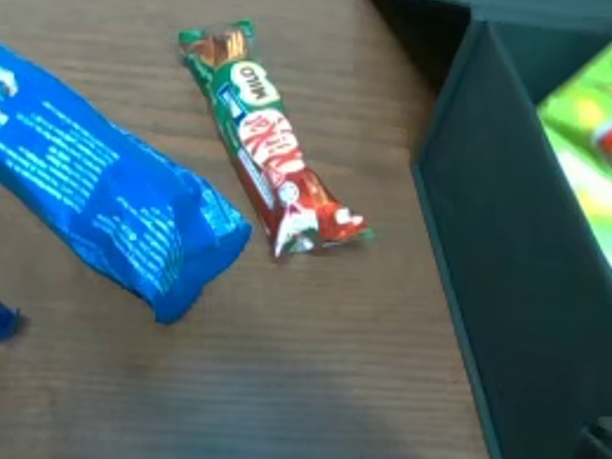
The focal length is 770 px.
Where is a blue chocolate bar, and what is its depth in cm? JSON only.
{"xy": [151, 229], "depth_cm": 25.5}
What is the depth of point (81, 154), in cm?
26.7
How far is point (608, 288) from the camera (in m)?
0.200
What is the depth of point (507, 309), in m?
0.251
